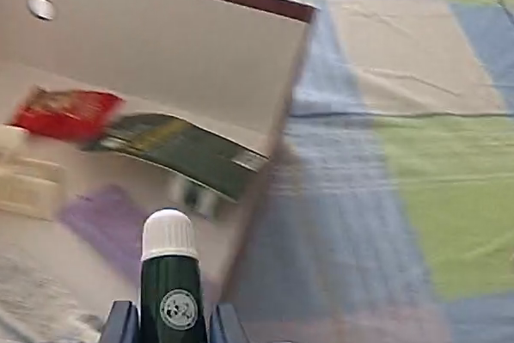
If the red packet at (67, 113) and the white cap at (169, 236) were swept leftward together in the camera's view, which of the white cap at (169, 236) or the red packet at (67, 113) would be at the back, liable to be bumped from behind? The white cap
With y pointing up, when moving the mouse from the white cap at (169, 236) to the red packet at (67, 113), is the vertical offset negative or positive? Positive
If the red packet at (67, 113) were turned to face the white cap at (169, 236), would it be facing to the right or left in the photo? Right
